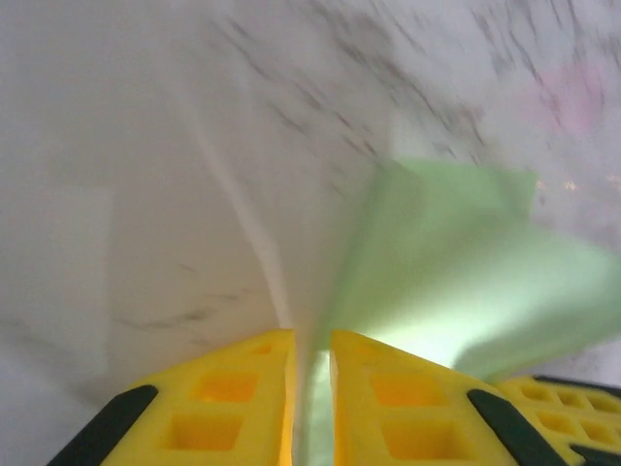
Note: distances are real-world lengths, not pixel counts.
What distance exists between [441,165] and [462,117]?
0.050ft

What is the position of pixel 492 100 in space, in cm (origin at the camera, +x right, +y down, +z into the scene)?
(5.7, -4.1, 11.8)

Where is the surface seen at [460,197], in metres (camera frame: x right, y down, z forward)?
(0.047, -0.011, 0.118)

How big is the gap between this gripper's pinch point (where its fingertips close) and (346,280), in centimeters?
2.0

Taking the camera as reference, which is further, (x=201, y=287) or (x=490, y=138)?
(x=490, y=138)

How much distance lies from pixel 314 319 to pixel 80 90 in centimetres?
6.9

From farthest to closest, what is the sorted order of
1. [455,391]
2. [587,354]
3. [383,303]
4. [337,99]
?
[587,354] > [383,303] > [337,99] > [455,391]

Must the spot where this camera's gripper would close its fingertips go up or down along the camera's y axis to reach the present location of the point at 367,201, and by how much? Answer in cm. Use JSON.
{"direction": "up", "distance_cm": 3.7}

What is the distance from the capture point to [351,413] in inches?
2.26

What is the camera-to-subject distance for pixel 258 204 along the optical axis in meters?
0.080

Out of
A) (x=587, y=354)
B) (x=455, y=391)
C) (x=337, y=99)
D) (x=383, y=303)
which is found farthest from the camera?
(x=587, y=354)

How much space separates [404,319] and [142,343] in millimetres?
75

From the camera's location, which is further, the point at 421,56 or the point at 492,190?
the point at 492,190

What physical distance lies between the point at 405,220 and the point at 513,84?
0.201 ft

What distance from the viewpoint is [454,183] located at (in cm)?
11.6

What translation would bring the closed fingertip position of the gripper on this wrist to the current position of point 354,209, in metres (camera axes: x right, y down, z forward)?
(0.010, -0.035, 0.001)

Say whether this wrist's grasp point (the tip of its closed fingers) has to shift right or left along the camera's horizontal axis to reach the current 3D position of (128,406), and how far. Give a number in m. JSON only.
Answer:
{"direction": "left", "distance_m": 0.029}

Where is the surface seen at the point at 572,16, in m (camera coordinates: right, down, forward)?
(0.093, -0.076, 0.133)

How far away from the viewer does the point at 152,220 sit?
0.069 metres

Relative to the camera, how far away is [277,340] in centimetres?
8.2

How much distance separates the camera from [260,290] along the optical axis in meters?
0.085

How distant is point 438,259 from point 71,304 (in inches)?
3.84

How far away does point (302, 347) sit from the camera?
0.097m

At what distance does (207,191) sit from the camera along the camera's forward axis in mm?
73

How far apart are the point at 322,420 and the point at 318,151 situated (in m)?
0.075

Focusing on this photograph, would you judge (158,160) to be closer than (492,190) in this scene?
Yes

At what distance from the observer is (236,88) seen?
0.235ft
